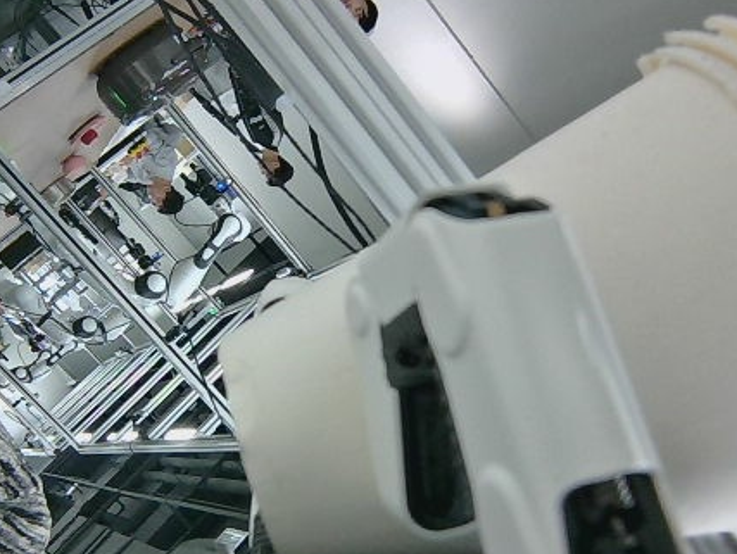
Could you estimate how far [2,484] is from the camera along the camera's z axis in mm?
1197

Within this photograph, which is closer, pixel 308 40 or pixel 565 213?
pixel 565 213

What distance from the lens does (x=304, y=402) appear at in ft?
0.411

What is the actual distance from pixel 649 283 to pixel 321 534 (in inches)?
2.39

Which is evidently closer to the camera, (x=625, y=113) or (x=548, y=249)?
(x=548, y=249)

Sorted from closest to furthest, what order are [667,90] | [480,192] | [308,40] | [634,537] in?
[634,537] < [480,192] < [667,90] < [308,40]

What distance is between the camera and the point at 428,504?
0.109 meters

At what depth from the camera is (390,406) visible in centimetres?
10.8

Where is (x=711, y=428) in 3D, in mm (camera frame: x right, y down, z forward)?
(46, 20, 110)

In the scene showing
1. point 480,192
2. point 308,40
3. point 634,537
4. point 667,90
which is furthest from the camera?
point 308,40

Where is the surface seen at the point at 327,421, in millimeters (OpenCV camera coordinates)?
(-6, 22, 122)

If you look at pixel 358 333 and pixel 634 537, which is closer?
pixel 634 537

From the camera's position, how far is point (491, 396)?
0.287 feet

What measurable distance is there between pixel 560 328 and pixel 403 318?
0.022 meters

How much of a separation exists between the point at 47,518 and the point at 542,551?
1342 millimetres

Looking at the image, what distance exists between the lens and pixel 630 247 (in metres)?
0.115

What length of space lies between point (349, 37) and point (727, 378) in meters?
0.447

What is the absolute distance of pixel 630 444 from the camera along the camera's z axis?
85 mm

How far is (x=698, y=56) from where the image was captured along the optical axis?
121 millimetres

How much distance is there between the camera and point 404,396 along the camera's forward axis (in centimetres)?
10.8

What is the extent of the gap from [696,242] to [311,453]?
0.205ft

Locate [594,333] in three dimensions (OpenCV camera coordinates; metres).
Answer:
(0.025, 0.006, 0.090)

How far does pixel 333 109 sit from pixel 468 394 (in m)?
0.441
